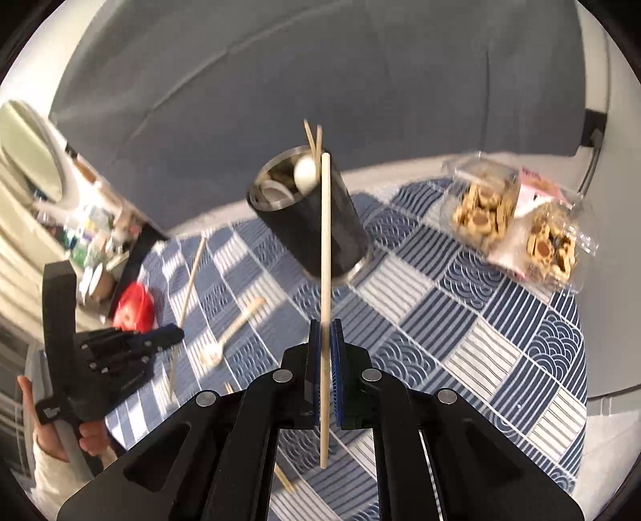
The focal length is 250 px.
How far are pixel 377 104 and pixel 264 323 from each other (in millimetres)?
387

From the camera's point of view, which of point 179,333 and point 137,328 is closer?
point 179,333

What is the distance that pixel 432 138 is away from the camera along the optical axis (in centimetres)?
35.4

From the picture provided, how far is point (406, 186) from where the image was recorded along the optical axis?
15.50 inches

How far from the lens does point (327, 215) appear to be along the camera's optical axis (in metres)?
0.143

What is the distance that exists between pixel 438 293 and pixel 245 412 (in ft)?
0.928

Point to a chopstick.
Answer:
[285, 479]

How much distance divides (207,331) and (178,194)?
381 millimetres

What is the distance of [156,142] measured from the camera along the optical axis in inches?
15.84

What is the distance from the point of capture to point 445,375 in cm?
23.3

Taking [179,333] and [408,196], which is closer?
[179,333]

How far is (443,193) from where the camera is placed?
352 mm

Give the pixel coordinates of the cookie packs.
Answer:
(517,221)

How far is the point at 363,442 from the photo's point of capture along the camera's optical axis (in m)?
0.227

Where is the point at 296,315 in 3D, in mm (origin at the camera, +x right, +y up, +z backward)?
(-34, -71, -352)

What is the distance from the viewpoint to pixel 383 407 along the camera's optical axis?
6.3 centimetres

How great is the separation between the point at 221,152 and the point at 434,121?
1.327 ft

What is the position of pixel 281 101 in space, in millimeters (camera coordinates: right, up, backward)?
(-62, 268, -332)

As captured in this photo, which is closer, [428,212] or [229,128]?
[428,212]
